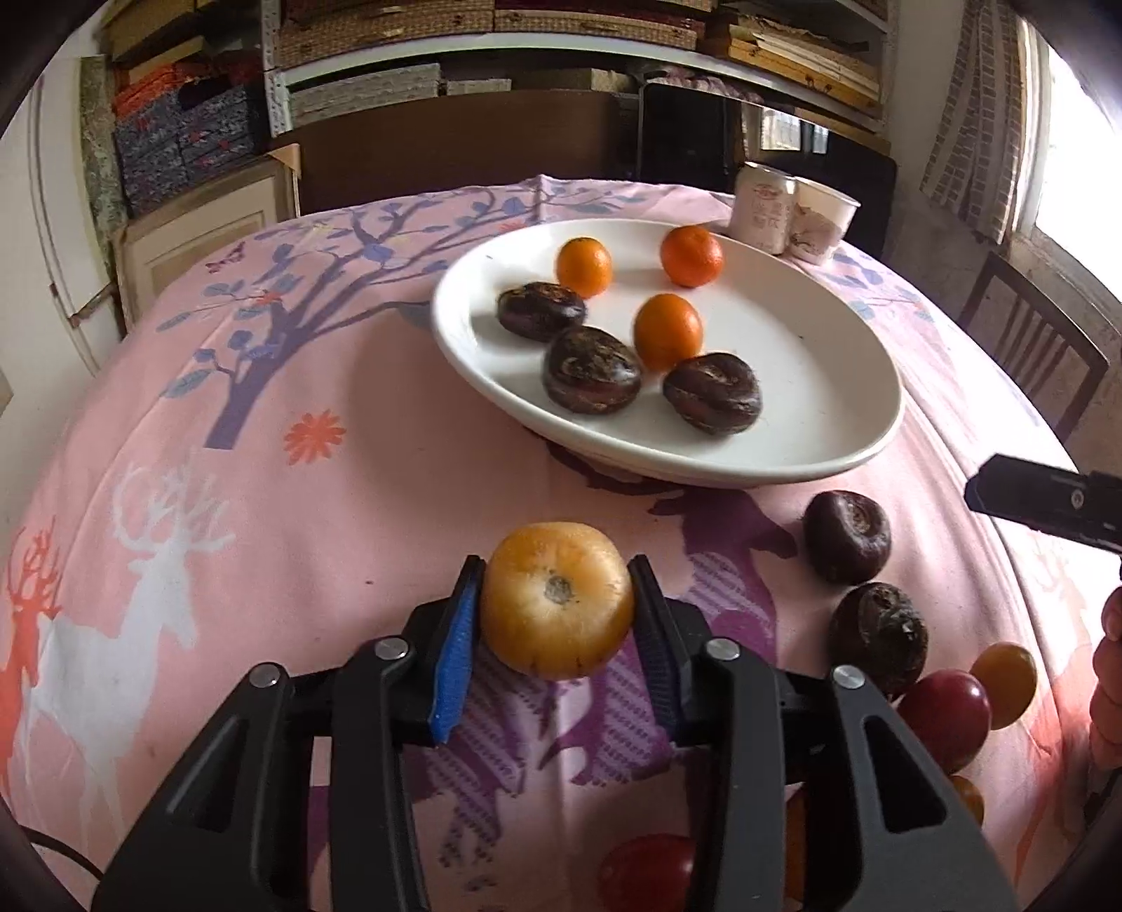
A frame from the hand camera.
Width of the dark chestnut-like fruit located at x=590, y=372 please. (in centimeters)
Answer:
4.1cm
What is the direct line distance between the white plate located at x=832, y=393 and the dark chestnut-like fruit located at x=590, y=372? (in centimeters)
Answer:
14.2cm
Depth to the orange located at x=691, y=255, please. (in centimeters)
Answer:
25.1cm
